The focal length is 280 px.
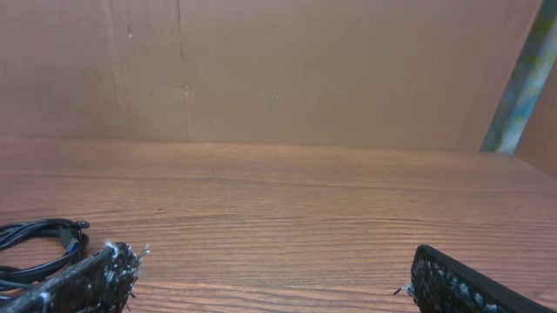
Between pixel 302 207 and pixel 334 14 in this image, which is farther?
pixel 334 14

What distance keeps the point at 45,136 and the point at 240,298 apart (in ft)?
2.04

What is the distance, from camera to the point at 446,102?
601mm

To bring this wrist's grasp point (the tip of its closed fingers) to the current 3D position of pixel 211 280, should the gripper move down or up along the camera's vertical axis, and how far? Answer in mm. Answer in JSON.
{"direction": "down", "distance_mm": 101}

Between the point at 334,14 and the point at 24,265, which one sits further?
the point at 334,14

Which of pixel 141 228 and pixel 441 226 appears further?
pixel 441 226

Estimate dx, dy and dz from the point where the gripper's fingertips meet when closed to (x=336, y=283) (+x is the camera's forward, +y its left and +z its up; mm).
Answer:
(212, -66, -105)

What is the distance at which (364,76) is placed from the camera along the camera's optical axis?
22.78 inches

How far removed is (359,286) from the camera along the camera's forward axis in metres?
0.30

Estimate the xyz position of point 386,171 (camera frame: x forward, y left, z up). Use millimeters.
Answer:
(542, -213, -32)

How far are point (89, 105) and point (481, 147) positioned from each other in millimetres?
882

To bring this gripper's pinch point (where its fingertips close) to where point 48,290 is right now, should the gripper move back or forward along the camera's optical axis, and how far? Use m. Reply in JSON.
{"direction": "back", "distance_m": 0.034}

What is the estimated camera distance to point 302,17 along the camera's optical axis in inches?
20.98

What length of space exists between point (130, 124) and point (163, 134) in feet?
0.24

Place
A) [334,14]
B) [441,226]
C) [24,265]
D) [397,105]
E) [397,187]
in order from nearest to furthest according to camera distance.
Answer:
1. [24,265]
2. [441,226]
3. [397,187]
4. [334,14]
5. [397,105]

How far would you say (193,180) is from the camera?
48.6 cm

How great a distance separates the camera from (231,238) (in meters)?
0.36

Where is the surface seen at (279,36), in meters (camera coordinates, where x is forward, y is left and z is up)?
(0.546, -0.007, 0.231)

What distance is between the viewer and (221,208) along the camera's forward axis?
1.378ft

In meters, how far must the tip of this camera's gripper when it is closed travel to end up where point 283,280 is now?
0.24

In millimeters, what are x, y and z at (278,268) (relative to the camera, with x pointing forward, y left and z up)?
(322, -2, -130)

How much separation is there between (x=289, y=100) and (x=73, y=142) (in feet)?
1.56

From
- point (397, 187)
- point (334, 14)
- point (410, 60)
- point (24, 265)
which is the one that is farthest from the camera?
point (410, 60)

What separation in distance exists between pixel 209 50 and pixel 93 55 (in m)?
0.23

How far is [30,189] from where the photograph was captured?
1.454 feet

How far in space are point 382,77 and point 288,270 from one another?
17.36 inches

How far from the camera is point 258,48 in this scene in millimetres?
556
